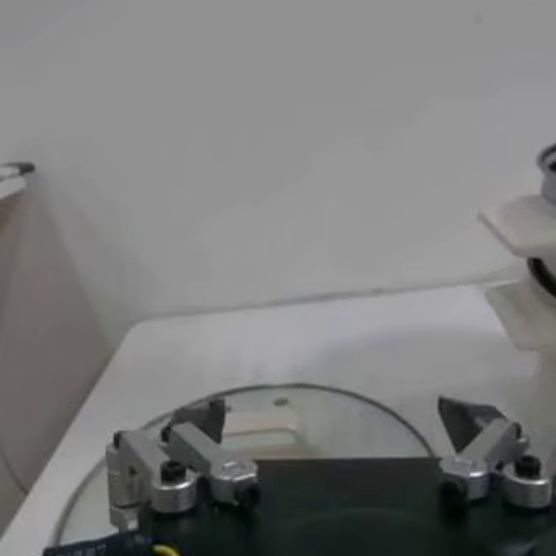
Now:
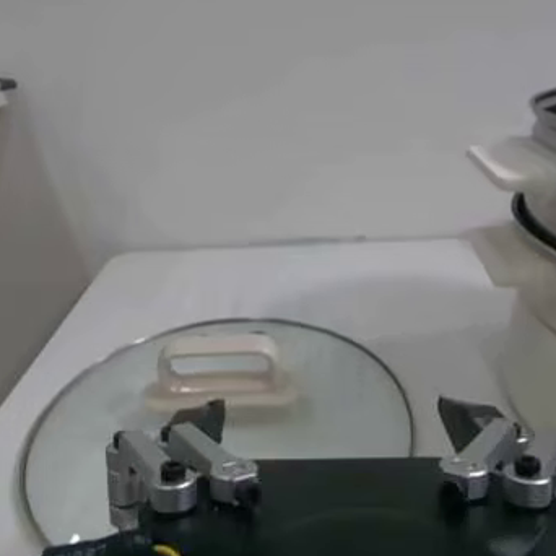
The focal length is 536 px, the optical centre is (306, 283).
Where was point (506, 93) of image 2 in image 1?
[510, 139]
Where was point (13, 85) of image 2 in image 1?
[32, 168]
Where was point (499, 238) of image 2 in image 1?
[519, 298]
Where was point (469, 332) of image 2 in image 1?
[495, 385]
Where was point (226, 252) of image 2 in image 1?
[245, 315]
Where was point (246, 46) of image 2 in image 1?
[252, 115]
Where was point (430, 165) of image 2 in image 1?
[440, 214]
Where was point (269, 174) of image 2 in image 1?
[282, 235]
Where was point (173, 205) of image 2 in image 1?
[189, 272]
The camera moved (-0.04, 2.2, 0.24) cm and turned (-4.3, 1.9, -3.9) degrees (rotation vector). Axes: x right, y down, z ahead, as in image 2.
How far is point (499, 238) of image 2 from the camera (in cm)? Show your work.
In image 1: (519, 298)
Lens distortion: small
With the camera's turn undone = (519, 298) rotated by (4.3, -1.9, 3.9) degrees = (499, 272)
Parallax in y = 272 - 238 = 34 px
Pixels from centre = 272 - 283 = -11 px
Depth = (focal length × move down - pixels from centre × move ahead) / parallax = (536 × 2.2 - (-11) × 0.24) / 34 = (1179.2 - (-2.64)) / 34 = 1181.84 / 34 = 34.8 cm
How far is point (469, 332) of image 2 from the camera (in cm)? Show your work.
In image 1: (495, 385)
Lens distortion: small
With the camera's turn undone = (495, 385) rotated by (4.3, -1.9, 3.9) degrees = (467, 355)
Parallax in y = 355 - 332 = 23 px
Pixels from centre = 355 - 283 = 72 px
Depth = (focal length × move down - pixels from centre × move ahead) / parallax = (536 × 2.2 - 72 × 0.24) / 23 = (1179.2 - 17.28) / 23 = 1161.92 / 23 = 50.5 cm
